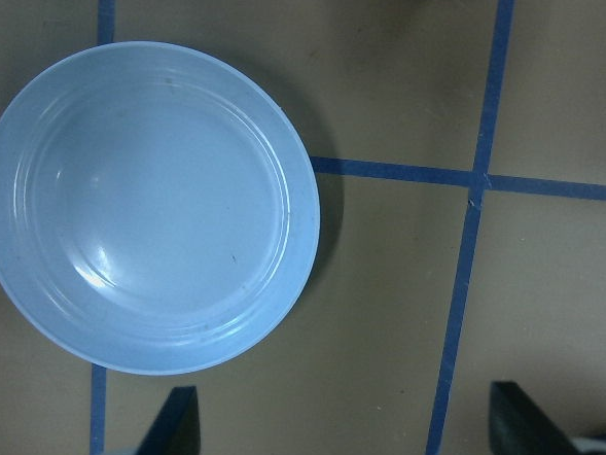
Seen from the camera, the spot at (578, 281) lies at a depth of 32.2 centimeters.
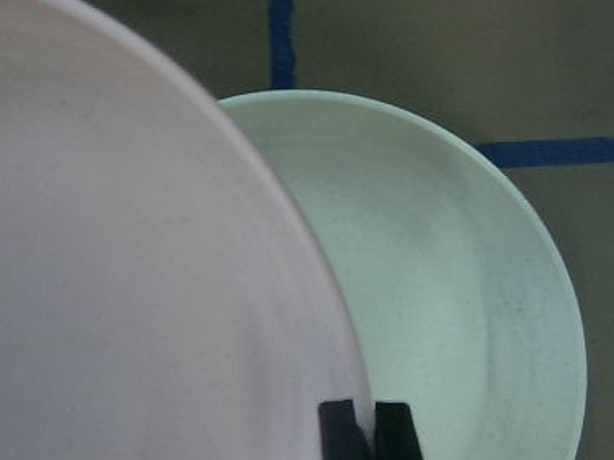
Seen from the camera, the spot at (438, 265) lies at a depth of 27.6 centimeters.
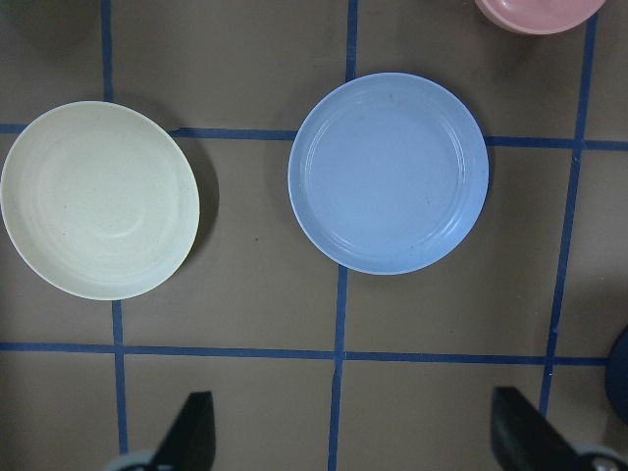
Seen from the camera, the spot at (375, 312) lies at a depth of 50.8 centimeters.
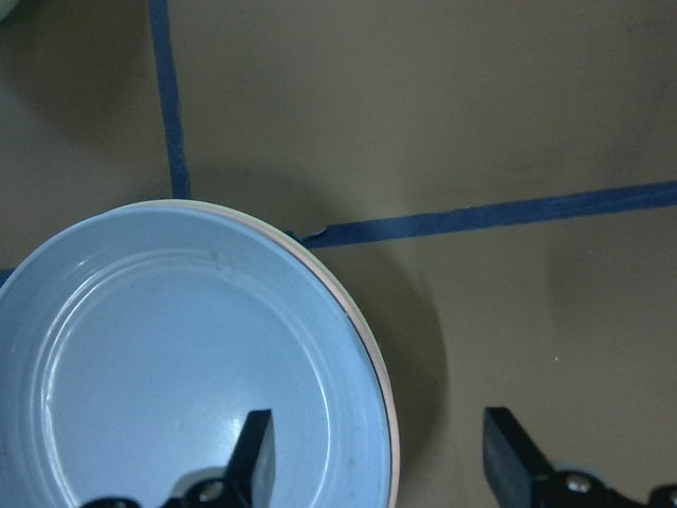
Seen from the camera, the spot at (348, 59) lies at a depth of 22.3 centimeters.
